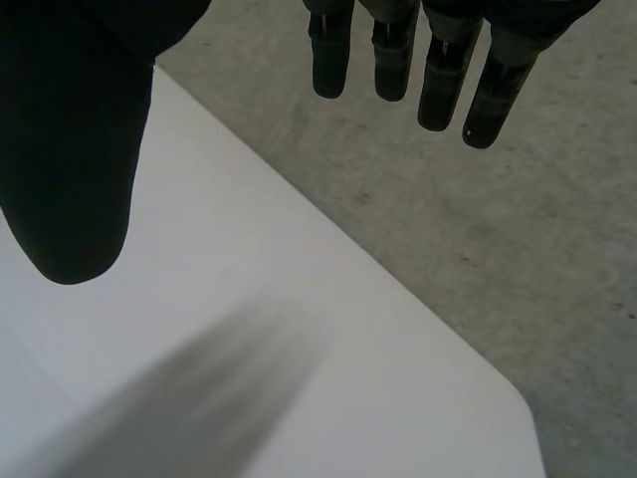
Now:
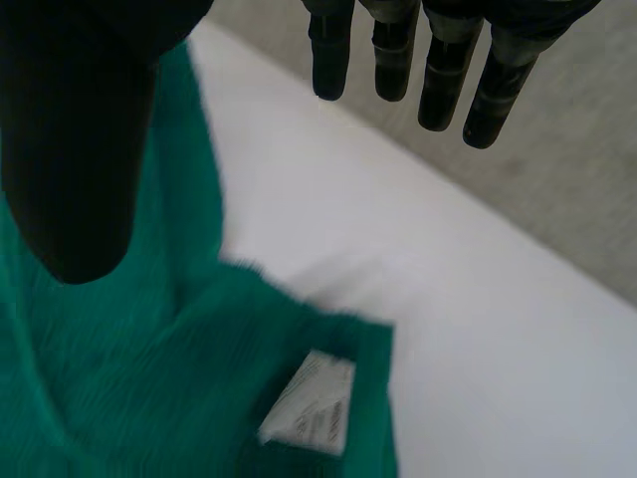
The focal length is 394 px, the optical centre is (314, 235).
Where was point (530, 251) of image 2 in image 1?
[368, 268]
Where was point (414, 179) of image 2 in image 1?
[279, 198]
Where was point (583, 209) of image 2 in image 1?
[411, 237]
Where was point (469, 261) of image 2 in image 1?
[313, 273]
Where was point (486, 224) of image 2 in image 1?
[335, 243]
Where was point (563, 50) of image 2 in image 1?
[404, 108]
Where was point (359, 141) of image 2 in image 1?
[233, 157]
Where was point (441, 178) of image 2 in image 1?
[304, 199]
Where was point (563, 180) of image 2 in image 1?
[399, 212]
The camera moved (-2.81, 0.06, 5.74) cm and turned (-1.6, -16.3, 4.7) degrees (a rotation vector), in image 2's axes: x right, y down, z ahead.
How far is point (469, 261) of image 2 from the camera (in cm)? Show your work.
Same point in image 1: (313, 273)
Lens distortion: small
With the camera's turn undone = (313, 273) rotated by (1.6, 16.3, -4.7) degrees = (431, 258)
Parallax in x = 431 − 469 = -38 px
Pixels from centre = 431 − 314 = 117 px
Depth = (focal length × move right − pixels from centre × move ahead) ÷ parallax = (394 × (-2.81) − 117 × 5.74) ÷ (-38) = (-1107.14 − 671.58) ÷ (-38) = -1778.72 ÷ (-38) = 46.8 cm
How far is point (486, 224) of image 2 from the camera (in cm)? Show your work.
Same point in image 1: (335, 243)
Lens distortion: small
With the camera's turn undone = (335, 243) rotated by (1.6, 16.3, -4.7) degrees = (452, 225)
Parallax in x = 452 − 486 = -34 px
Pixels from centre = 452 − 314 = 138 px
Depth = (focal length × move right − pixels from centre × move ahead) ÷ parallax = (394 × (-2.81) − 138 × 5.74) ÷ (-34) = (-1107.14 − 792.12) ÷ (-34) = -1899.26 ÷ (-34) = 55.9 cm
